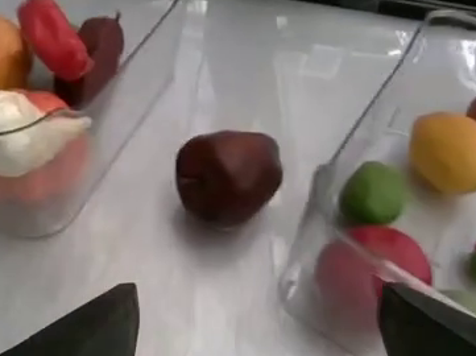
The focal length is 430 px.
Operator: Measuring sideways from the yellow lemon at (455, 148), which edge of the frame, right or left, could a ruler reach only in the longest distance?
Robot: left
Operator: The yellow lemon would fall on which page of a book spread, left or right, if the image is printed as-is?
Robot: right
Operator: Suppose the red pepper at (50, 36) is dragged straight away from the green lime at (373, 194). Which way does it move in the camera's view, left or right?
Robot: left
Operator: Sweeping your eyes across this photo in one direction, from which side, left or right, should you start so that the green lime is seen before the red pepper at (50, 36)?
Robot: right
